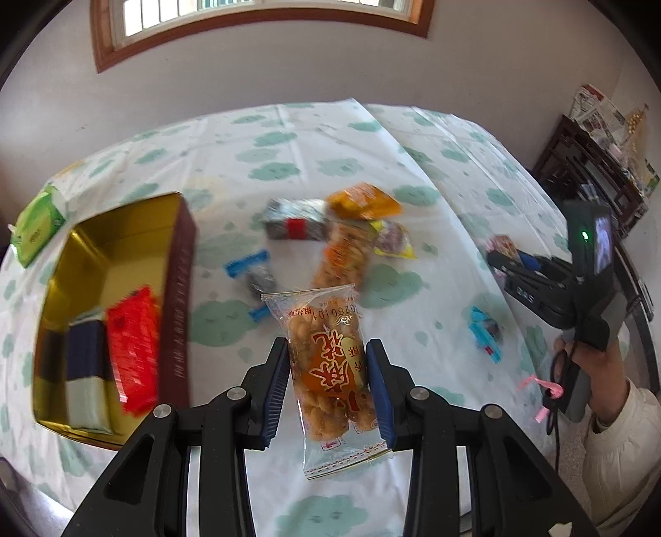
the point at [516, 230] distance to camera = 31 centimetres
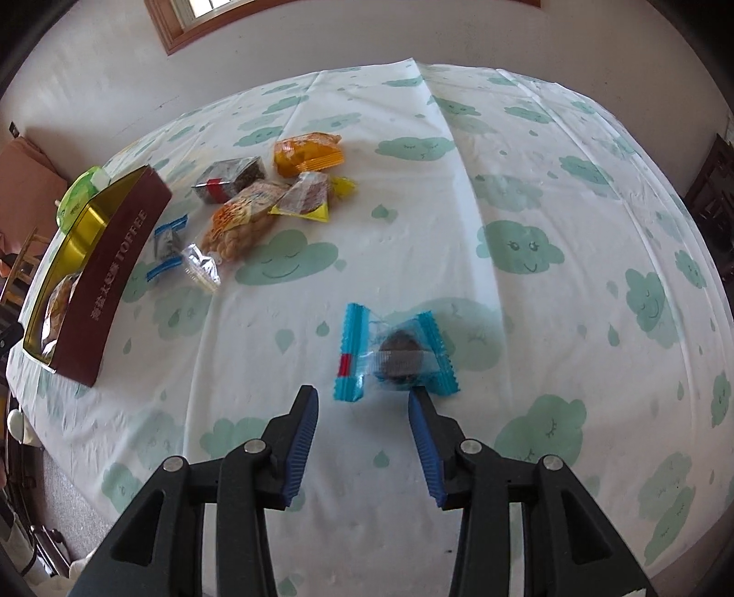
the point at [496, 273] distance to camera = 15 centimetres
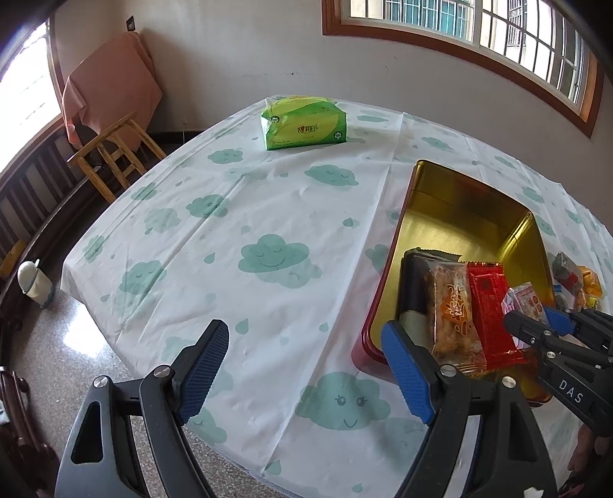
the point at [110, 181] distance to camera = 128 centimetres
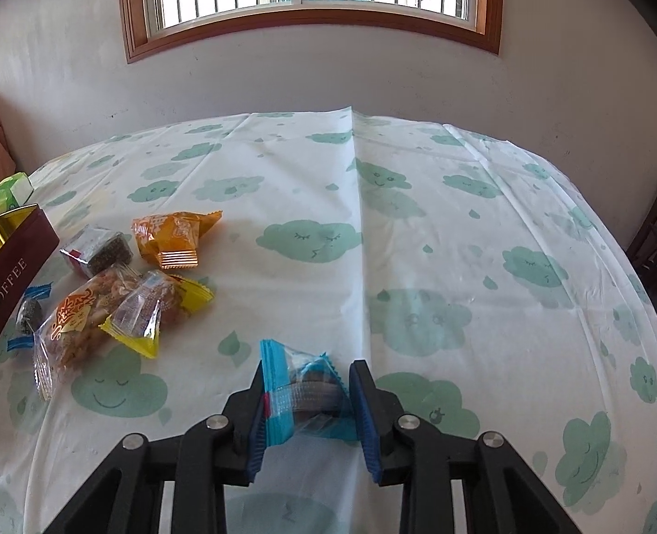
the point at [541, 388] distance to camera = 12 centimetres
